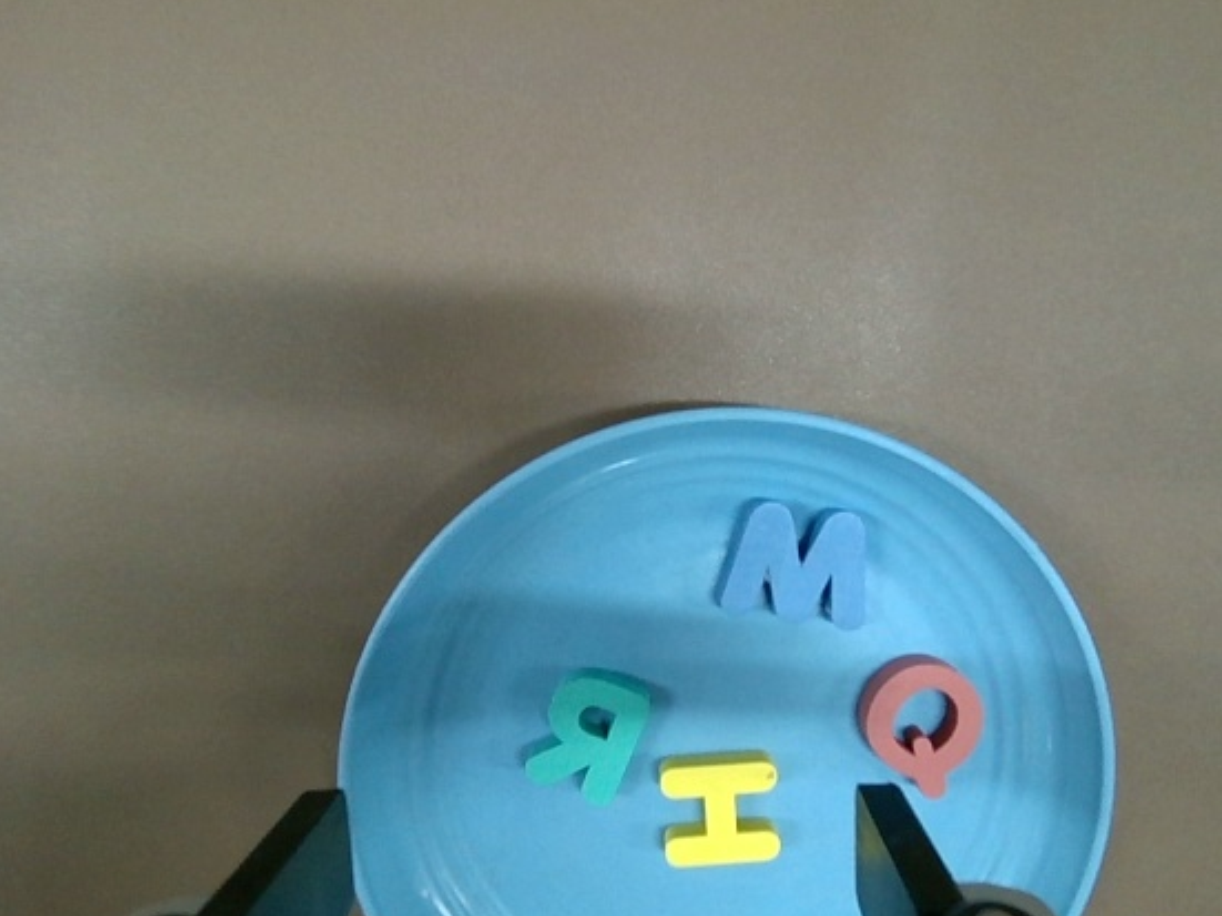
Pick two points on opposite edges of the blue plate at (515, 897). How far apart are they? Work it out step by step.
Physical size ≈ 18.8 cm
Edges: (347, 710), (1110, 710)
Apparent size = 1110 - 347 = 763 px
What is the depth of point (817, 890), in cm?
24.1
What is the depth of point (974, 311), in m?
0.225
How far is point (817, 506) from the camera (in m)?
0.223
